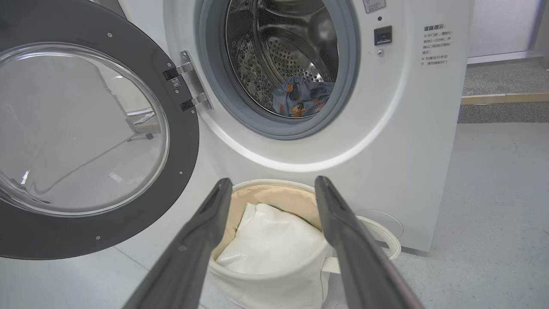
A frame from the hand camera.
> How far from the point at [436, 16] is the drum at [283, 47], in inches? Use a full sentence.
Taking depth into account, the drum at [283, 47] and the point at [436, 16] are 22.3 inches apart.
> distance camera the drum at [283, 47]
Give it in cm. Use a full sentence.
Measured from the camera, the drum at [283, 47] is 73.8 centimeters away.
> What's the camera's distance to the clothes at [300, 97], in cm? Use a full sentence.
The clothes at [300, 97] sits 57.5 centimeters from the camera.
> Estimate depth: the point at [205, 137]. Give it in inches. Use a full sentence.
Looking through the camera, the point at [205, 137] is about 23.9 inches away.
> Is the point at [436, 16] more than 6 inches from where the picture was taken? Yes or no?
Yes.
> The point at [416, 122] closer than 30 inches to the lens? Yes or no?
Yes.
